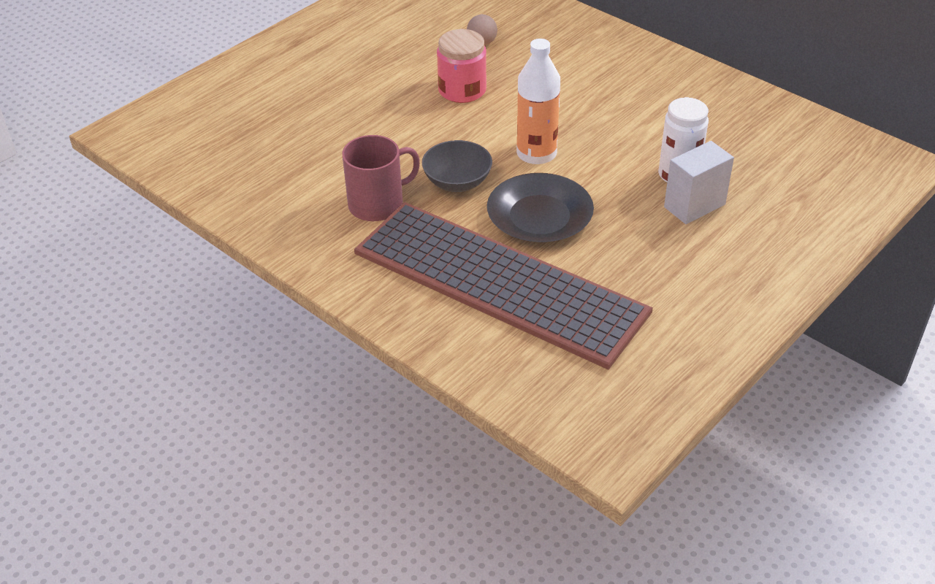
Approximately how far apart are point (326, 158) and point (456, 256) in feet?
1.105

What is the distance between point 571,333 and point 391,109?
0.621m

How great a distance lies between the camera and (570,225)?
1.785 m

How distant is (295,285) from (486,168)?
0.372m

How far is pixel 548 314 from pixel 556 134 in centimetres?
38.2

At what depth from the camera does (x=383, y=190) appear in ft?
5.826

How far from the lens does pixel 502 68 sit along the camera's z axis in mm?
2109

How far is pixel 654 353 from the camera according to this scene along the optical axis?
1.607 m

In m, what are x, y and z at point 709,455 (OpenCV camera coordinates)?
(0.482, 0.325, 2.319)

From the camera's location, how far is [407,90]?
81.23 inches

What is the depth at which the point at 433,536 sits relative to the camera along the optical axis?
2193 millimetres

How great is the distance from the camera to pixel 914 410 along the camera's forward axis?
239.1 cm

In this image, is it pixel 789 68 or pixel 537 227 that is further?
pixel 789 68

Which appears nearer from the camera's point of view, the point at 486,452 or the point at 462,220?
the point at 462,220

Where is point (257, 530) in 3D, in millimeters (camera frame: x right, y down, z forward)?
(-398, 452, 2209)

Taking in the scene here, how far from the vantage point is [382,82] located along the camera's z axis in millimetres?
2084

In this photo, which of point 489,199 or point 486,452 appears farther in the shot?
point 486,452
